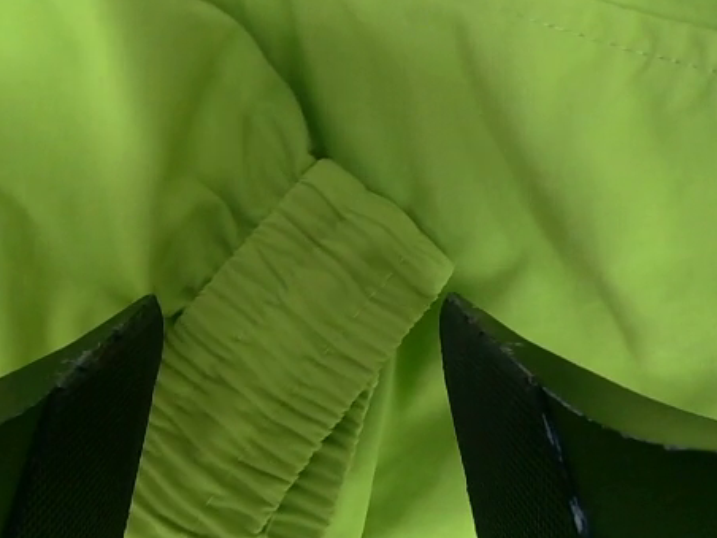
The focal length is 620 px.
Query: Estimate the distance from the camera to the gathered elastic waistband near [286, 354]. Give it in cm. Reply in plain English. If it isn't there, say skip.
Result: 15.6 cm, roughly.
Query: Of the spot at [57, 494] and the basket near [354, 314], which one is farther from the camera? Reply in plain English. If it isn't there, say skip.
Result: skip
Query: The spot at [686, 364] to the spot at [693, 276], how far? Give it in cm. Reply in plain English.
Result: Straight line: 2.2 cm.
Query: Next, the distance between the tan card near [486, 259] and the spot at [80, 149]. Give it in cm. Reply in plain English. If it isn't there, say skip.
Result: skip
